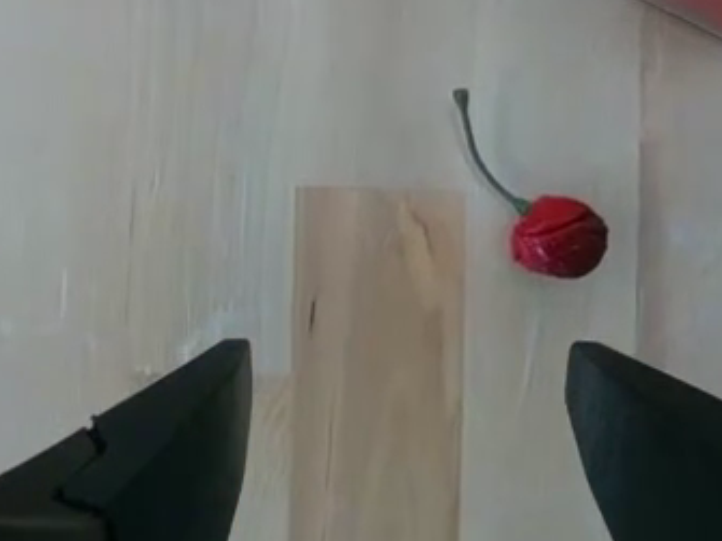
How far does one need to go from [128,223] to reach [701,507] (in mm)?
145

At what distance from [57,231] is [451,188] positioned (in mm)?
101

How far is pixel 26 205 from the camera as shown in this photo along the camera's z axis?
177 mm

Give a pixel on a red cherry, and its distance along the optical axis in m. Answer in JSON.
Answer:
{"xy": [559, 240], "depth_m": 0.163}

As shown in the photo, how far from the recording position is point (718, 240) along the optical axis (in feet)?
0.587

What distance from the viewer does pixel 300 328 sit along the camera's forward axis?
178 mm

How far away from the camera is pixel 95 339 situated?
178mm

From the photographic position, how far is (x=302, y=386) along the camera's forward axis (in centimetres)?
17.9

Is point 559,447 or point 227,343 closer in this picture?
point 227,343

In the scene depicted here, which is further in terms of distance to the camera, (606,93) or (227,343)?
(606,93)

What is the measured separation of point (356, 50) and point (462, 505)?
0.119 m

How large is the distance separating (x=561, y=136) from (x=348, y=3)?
64 mm

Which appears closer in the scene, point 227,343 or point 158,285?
point 227,343

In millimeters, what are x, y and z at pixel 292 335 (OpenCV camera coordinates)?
(-18, 16, 178)

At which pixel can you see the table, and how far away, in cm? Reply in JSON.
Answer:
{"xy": [395, 479], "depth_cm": 18.0}

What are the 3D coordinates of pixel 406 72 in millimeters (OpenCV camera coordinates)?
(11, -51, 177)

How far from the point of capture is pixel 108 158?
177 millimetres

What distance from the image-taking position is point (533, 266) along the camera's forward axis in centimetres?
16.9

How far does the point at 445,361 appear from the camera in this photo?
0.587ft
